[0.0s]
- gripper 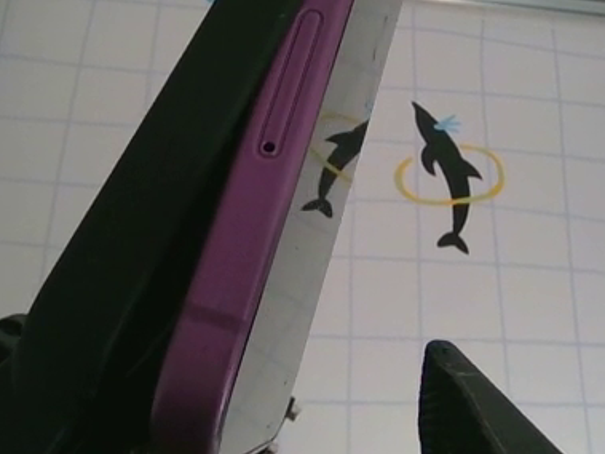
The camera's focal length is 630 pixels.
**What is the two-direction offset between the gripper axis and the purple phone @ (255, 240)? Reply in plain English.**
0.007 metres left and 0.031 metres up should do it.

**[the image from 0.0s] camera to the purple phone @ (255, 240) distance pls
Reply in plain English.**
About 0.073 metres.

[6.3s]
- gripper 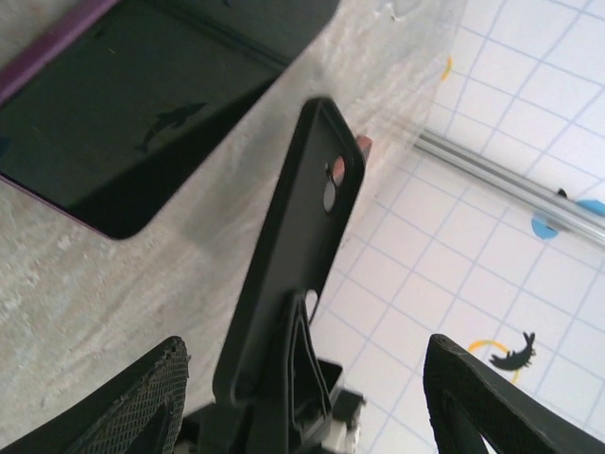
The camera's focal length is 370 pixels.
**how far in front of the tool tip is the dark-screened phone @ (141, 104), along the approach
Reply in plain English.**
0.047 metres ahead.

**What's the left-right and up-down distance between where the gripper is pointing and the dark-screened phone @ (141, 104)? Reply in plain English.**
That's 0.050 metres left and 0.055 metres up.

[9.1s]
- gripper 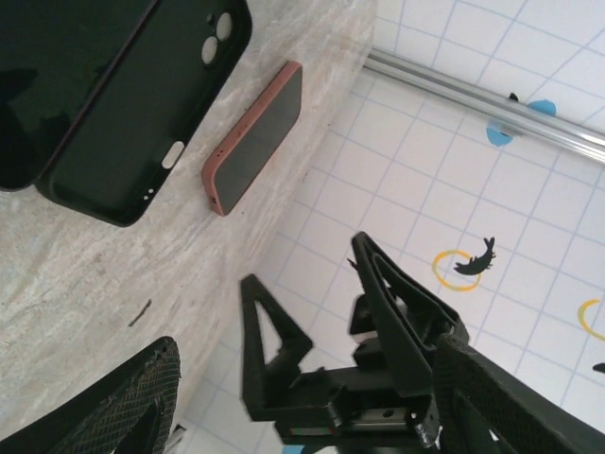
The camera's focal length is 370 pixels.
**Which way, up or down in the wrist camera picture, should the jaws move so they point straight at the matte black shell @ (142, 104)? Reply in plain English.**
Up from the camera's view.

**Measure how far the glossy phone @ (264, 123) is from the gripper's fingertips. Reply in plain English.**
About 0.261 metres.

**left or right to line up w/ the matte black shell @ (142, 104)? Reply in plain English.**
Left, as far as I can tell.

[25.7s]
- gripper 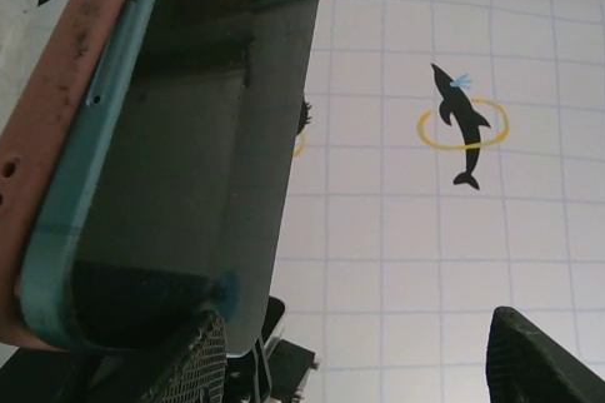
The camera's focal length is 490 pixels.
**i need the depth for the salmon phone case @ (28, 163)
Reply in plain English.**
About 0.070 metres from the camera.

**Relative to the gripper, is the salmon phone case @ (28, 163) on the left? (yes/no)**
yes

